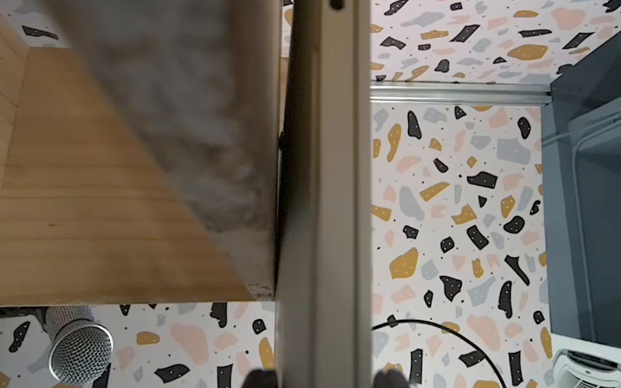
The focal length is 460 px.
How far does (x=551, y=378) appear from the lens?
0.803 m

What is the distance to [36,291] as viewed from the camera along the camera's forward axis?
1.186 ft

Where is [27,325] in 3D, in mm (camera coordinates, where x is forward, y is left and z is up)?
(742, 417, -175)

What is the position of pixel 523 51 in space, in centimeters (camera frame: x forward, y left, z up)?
(67.1, -32.9, 20.4)

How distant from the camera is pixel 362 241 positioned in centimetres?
6.3

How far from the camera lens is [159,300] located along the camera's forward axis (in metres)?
0.363

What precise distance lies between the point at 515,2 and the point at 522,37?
100 millimetres

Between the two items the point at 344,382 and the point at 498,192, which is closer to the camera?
the point at 344,382

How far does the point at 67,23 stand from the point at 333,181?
0.037m

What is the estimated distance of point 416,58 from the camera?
0.692m

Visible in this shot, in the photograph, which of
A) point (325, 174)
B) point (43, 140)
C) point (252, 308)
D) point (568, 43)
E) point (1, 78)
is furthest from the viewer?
point (252, 308)

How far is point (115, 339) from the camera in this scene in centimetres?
74.8

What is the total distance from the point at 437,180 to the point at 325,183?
77.1 cm

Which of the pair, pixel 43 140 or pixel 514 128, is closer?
pixel 43 140

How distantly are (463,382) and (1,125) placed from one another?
0.734 m

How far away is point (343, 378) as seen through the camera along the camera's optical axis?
63mm

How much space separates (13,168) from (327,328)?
0.391m

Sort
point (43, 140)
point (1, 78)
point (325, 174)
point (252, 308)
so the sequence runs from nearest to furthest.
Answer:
1. point (325, 174)
2. point (1, 78)
3. point (43, 140)
4. point (252, 308)

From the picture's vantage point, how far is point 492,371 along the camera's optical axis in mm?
797

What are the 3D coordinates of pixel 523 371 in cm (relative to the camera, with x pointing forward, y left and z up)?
(80.0, -36.1, -27.5)

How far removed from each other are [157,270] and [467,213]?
585mm

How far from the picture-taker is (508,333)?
0.802 meters

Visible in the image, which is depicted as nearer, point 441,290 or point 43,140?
point 43,140
